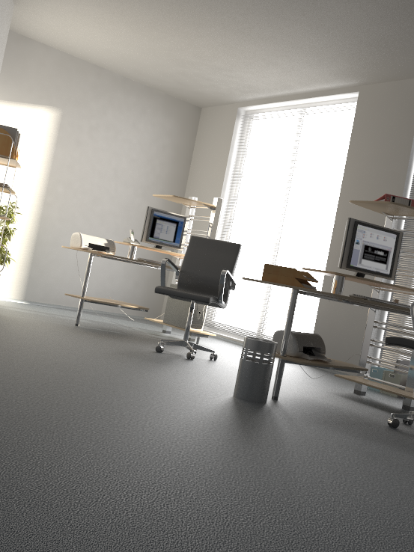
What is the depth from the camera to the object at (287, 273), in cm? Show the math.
Opposite edges: (262, 277), (316, 279)
Real size parallel to the image plane ≈ 36.1 cm
Apparent size = √((316 - 262)² + (279 - 277)²) = 54 px
Focal length ≈ 660 px
Distance from the camera = focal length · real size / apparent size = 660 · 36.1 / 54 = 441.2 cm
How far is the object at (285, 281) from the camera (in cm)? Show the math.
Opposite edges: (261, 278), (315, 287)
Real size parallel to the image plane ≈ 36.1 cm
Apparent size = √((315 - 261)² + (287 - 278)²) = 55 px
Distance from the camera = focal length · real size / apparent size = 660 · 36.1 / 55 = 433.2 cm
